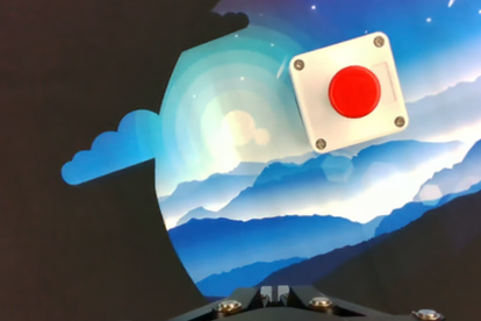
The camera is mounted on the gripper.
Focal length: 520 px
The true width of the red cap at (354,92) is 33 mm.
